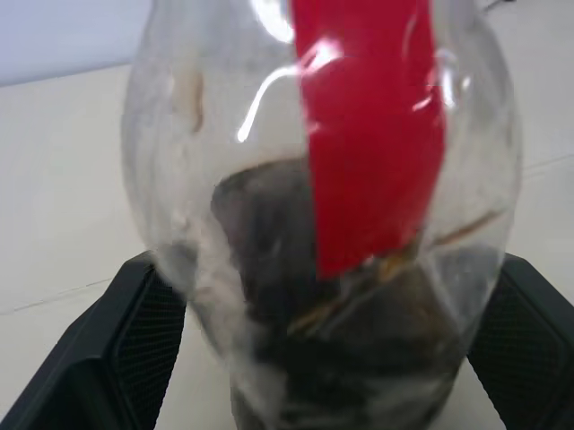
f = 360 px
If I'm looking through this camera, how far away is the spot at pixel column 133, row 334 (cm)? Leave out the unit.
6.3
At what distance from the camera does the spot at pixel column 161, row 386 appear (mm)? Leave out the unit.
72
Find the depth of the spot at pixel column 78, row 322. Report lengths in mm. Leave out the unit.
64
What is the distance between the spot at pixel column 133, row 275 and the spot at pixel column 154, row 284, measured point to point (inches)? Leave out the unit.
0.2
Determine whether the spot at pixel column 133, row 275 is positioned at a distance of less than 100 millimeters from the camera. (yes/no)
yes
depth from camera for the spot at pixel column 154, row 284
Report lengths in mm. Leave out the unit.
72
